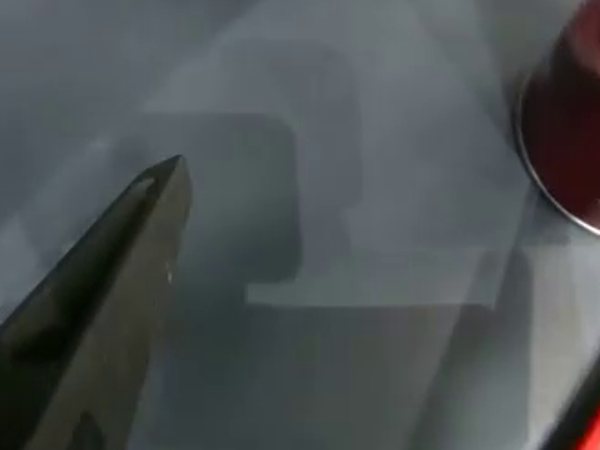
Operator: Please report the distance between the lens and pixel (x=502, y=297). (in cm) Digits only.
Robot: 15
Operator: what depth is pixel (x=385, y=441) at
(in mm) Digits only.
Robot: 141
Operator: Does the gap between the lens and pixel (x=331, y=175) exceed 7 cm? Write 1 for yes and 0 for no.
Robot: 1
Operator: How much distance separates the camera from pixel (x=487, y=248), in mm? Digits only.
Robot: 154
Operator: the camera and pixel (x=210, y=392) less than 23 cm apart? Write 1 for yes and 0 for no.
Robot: 1
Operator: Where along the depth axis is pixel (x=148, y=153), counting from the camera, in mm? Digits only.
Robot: 165
